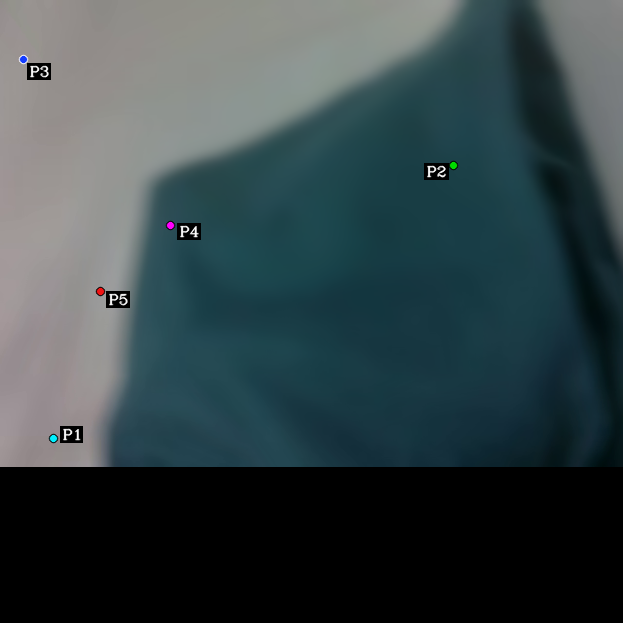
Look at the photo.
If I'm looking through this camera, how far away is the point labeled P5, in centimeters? The camera is 40.1 cm from the point labeled P5.
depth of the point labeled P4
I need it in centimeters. Approximately 38.0 cm.
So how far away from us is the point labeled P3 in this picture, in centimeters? Depth: 61.5 cm.
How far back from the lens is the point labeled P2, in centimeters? Estimated at 28.3 cm.
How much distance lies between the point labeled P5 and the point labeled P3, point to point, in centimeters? Best guess: 34.4 cm.
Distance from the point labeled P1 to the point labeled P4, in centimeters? 15.4 cm or so.
